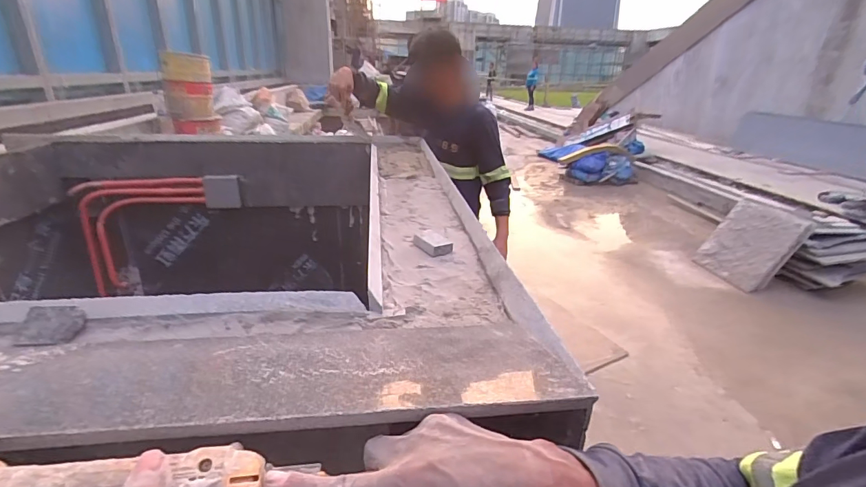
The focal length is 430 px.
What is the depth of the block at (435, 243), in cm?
77.5
